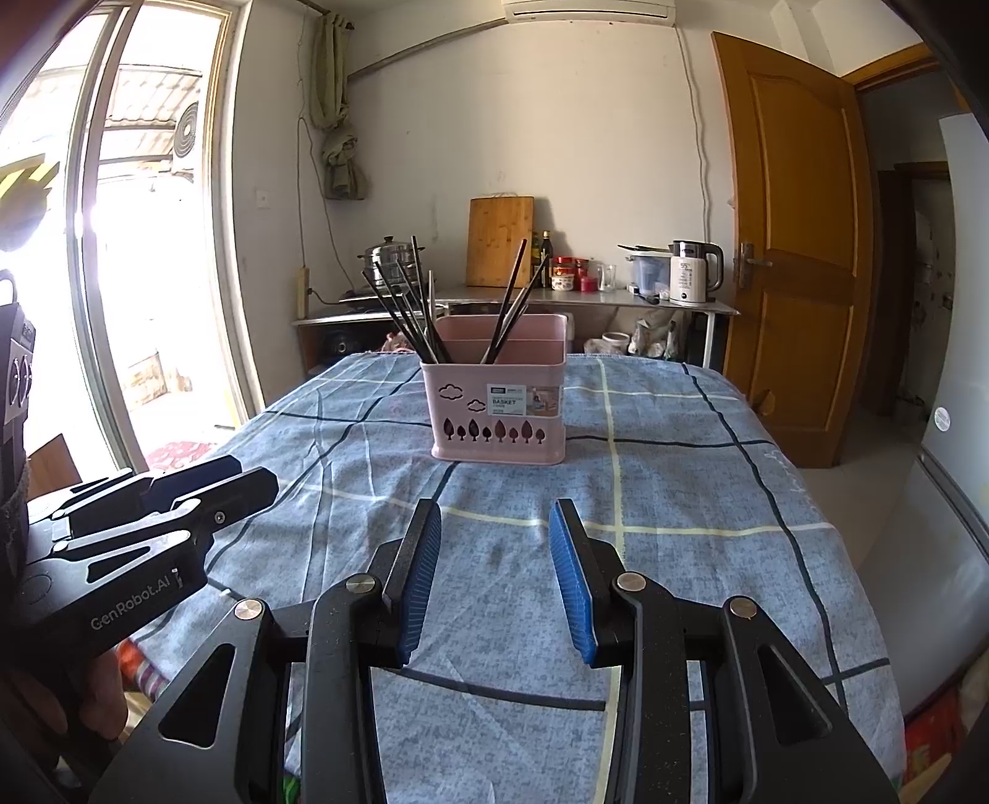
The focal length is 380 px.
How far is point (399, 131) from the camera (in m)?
1.526
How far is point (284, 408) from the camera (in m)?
0.565
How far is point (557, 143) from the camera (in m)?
1.427
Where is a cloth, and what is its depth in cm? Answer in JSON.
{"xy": [496, 710], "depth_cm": 16.8}
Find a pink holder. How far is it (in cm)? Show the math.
Pixel: (502, 411)
Edges: (425, 388), (562, 389)
Span in pixels = √((562 − 425)² + (389 − 388)²) = 137 px
Real span ≈ 14.0 cm
Depth = focal length × real span / span in pixels = 380 × 14.0 / 137 = 38.8 cm
